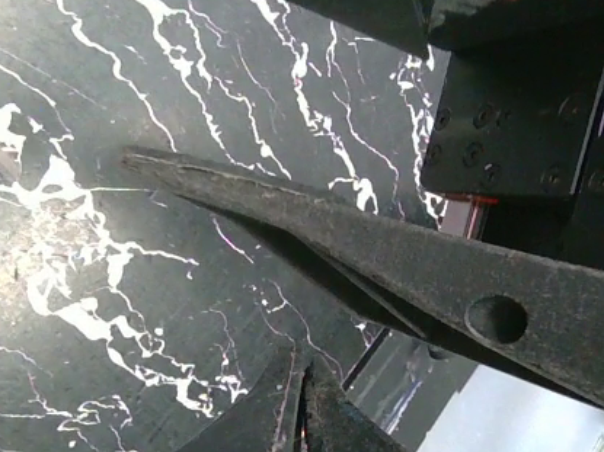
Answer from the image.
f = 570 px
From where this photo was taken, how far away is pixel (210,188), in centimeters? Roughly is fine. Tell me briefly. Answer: Looks like 11 cm.
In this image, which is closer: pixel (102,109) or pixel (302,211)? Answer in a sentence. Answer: Pixel (302,211) is the nearer one.
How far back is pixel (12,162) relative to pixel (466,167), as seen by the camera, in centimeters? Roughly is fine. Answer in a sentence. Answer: Pixel (12,162) is farther by 11 cm.
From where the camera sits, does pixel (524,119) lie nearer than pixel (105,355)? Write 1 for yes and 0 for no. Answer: 1
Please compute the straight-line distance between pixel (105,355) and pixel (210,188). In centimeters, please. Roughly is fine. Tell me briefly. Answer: Looks like 21 cm.
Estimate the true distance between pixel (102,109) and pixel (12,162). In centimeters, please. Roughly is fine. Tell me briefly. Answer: 5 cm or so.
